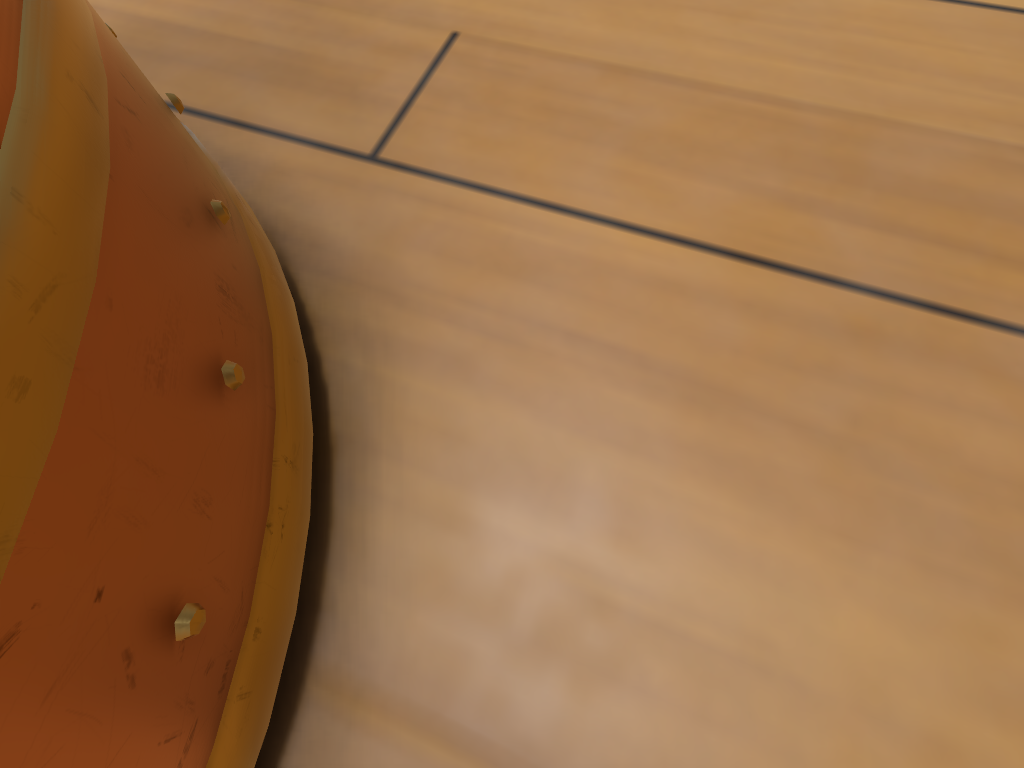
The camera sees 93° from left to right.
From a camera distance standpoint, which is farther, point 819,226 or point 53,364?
point 819,226

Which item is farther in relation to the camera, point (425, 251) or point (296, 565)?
point (425, 251)

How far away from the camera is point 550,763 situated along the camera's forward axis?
0.543 feet

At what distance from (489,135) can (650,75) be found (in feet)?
0.35

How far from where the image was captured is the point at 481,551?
194 mm

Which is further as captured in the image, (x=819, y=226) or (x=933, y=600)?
(x=819, y=226)

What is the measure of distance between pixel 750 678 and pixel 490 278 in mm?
197

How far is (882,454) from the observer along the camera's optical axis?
200 mm

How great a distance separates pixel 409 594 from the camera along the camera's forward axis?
189 mm

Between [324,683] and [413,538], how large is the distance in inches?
2.29

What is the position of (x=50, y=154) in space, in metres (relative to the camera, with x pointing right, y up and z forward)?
(-0.088, 0.044, 0.093)

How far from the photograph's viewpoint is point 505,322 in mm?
234

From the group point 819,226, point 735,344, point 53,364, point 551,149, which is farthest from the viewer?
point 551,149

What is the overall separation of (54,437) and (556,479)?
0.515 feet

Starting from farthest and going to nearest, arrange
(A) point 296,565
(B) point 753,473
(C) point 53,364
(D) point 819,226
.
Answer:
(D) point 819,226, (B) point 753,473, (A) point 296,565, (C) point 53,364

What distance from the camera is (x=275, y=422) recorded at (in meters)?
0.17

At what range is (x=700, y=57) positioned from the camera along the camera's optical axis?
30.2 cm

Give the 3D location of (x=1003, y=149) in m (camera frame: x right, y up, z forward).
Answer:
(0.262, 0.125, 0.260)

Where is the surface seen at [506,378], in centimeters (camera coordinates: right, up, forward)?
(-0.3, 0.3, 22.3)

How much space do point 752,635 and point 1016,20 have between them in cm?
40.4

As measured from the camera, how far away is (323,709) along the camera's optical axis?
175mm

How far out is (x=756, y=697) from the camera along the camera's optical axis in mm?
170

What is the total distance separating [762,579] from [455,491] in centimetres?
12.3
